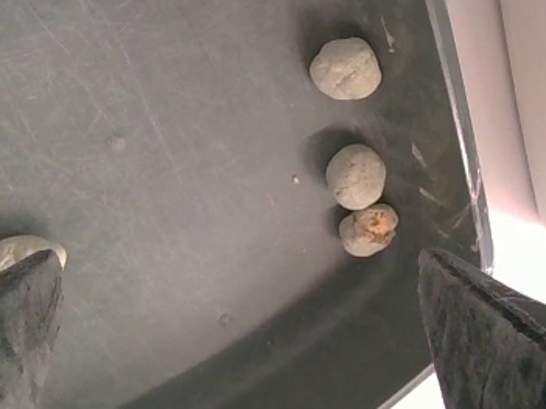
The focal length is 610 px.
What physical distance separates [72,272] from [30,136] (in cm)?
6.9

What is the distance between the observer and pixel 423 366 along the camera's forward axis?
31.6 cm

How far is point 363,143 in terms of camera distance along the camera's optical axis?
0.31 m

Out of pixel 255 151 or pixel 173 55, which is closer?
pixel 173 55

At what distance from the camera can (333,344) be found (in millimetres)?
340

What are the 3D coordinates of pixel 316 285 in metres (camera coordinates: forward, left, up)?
(0.339, -0.024, -0.045)

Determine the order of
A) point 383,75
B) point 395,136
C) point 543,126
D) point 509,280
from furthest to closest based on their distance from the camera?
point 509,280 → point 543,126 → point 395,136 → point 383,75

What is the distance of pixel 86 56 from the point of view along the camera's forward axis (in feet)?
0.78

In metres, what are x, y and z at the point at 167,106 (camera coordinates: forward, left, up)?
(0.259, 0.046, 0.042)

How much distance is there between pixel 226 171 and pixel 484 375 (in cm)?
18.9

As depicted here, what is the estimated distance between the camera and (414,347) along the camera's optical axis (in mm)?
322

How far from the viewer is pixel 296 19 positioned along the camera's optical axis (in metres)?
0.27

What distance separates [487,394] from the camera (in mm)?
111

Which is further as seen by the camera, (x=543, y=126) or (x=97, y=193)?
(x=543, y=126)

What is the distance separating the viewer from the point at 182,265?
0.977 feet

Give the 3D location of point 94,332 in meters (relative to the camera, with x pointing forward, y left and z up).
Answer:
(0.294, 0.087, -0.062)

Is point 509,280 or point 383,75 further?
point 509,280

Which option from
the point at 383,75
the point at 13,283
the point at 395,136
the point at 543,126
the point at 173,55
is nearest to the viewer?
the point at 13,283

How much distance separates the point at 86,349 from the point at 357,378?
0.462 ft

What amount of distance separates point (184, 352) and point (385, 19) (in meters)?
0.20

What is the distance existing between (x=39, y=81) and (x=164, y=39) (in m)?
0.05

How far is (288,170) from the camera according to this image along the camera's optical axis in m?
0.30

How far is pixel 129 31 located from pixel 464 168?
0.500 feet
